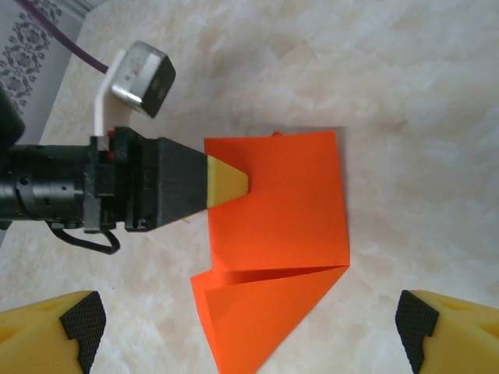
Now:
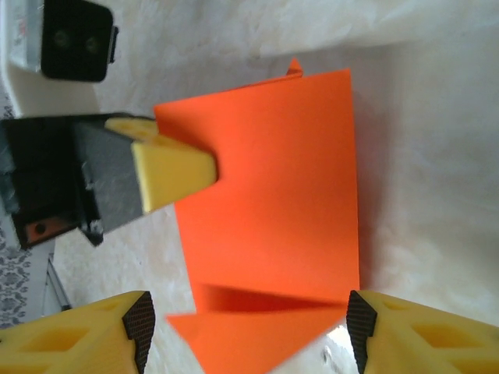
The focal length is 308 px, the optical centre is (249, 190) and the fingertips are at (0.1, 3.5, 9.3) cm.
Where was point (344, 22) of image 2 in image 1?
[294, 111]
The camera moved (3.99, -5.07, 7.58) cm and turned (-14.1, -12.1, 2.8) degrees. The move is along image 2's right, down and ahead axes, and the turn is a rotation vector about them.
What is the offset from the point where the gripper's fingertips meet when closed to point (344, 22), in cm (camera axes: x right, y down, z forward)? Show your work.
In image 1: (294, 111)
Lens distortion: small
Without the rotation = (294, 111) rotated by (14.1, 12.1, -2.8) degrees = (366, 11)
Parallax in x = 366 - 344 = 22 px
Pixels from centre = 366 - 249 = 117 px
Depth = (focal length * move right - pixels from centre * move ahead) / parallax = (308 * 3.99 - 117 * 7.58) / 22 = (1228.92 - 886.86) / 22 = 342.06 / 22 = 15.5 cm
Right of the camera = (x - centre x) * depth / focal length = (344 - 249) * 15.5 / 308 = 4.8 cm
Down from the camera = (y - centre y) * depth / focal length = (22 - 190) * 15.5 / 308 = -8.5 cm
From the fingertips = (right, down, depth) - fingertips = (4.8, -8.5, 15.5) - (0.1, 3.5, 9.3) = (4.7, -12.0, 6.2) cm
Would the fingertips close on that exact spot? no
